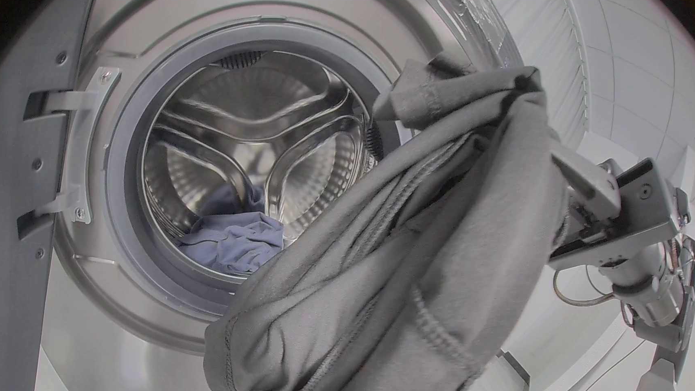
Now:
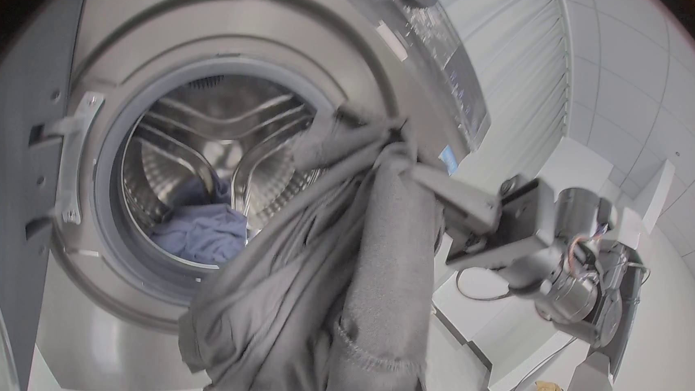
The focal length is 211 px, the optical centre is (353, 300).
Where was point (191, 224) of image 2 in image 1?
[222, 233]
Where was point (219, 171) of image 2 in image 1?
[251, 177]
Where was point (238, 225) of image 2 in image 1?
[274, 233]
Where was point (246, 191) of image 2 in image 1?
[280, 199]
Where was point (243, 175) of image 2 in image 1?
[277, 181]
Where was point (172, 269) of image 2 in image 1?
[201, 280]
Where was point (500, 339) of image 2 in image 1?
[537, 350]
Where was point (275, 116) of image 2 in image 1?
[308, 117]
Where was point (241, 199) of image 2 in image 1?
[275, 207]
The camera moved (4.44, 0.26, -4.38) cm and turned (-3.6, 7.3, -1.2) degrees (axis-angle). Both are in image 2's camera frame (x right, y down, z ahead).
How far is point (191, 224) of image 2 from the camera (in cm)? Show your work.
In image 1: (222, 233)
Lens distortion: too large to triangulate
Depth ~ 34.4 cm
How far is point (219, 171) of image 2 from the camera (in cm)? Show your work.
In image 1: (251, 177)
Lens distortion: too large to triangulate
Depth ~ 37.1 cm
